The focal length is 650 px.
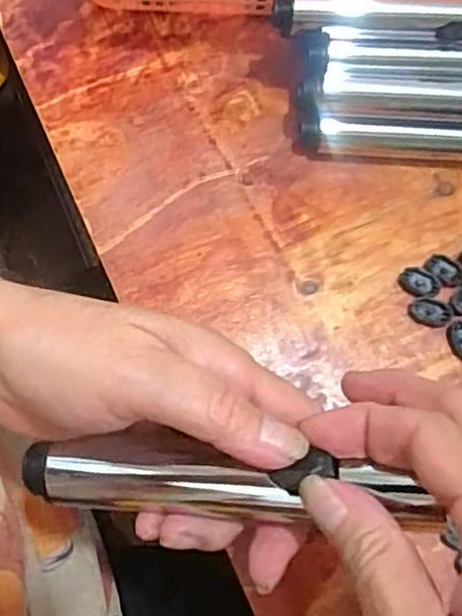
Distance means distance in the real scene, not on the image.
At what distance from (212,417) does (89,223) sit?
222 mm

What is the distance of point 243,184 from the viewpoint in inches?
16.17

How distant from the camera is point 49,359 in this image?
20.9 centimetres

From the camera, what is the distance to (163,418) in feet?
0.704

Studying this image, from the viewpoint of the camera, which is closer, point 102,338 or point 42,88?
point 102,338

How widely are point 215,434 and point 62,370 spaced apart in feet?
0.174

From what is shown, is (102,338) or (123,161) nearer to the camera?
(102,338)

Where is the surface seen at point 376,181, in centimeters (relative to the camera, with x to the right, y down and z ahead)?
(9.1, -8.2, 41.7)

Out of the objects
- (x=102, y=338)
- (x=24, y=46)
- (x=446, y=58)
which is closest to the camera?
(x=102, y=338)

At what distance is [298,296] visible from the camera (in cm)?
39.2

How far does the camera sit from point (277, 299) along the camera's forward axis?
39.0 centimetres

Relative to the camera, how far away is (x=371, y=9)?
377 millimetres

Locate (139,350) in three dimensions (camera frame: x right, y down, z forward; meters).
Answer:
(-0.030, 0.013, 0.212)

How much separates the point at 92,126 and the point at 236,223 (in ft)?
0.393

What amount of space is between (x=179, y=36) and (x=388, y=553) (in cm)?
36.5

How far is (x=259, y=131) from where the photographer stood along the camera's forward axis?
42.3 cm

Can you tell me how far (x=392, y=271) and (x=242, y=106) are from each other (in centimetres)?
14.6

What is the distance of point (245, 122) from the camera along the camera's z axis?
425 millimetres

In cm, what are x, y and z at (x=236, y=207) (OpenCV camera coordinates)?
(0.2, -6.5, 40.6)

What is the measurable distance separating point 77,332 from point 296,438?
0.080 meters

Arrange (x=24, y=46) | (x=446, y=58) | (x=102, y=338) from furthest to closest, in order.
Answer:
(x=24, y=46) > (x=446, y=58) > (x=102, y=338)

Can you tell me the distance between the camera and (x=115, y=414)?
21.3 cm
